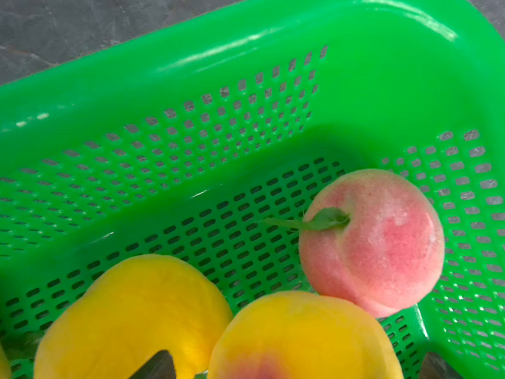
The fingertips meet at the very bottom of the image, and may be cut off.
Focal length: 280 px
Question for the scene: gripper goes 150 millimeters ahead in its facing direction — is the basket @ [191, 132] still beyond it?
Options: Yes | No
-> No
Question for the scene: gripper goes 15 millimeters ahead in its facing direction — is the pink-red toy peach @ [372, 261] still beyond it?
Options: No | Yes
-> Yes
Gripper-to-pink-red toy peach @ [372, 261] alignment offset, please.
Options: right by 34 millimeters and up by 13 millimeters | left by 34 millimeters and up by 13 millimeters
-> right by 34 millimeters and up by 13 millimeters
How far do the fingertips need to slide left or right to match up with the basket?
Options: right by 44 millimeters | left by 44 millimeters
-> left by 44 millimeters
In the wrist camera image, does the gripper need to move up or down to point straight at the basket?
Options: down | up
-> up
